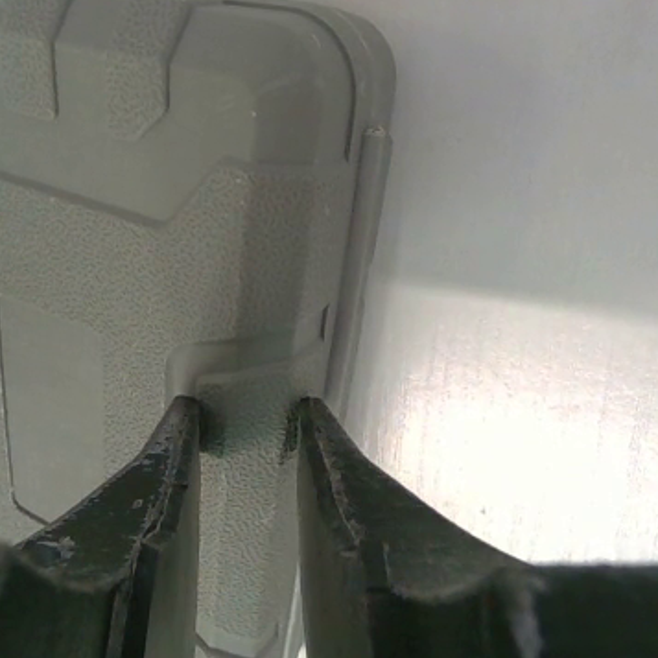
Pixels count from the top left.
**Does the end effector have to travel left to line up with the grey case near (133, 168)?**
Yes

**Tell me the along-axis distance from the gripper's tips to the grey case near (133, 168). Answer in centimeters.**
2.7 cm

